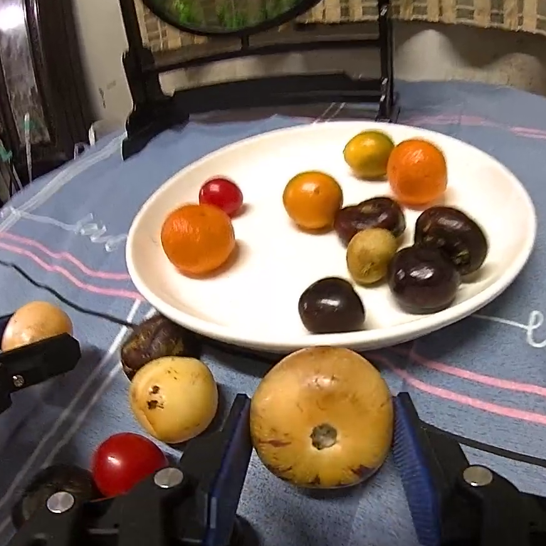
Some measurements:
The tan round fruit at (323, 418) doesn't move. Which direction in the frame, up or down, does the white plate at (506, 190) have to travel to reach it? down
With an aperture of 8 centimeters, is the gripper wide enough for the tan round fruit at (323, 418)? yes
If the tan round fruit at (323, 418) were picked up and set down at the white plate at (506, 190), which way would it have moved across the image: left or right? right
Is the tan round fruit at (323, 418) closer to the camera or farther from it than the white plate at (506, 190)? closer
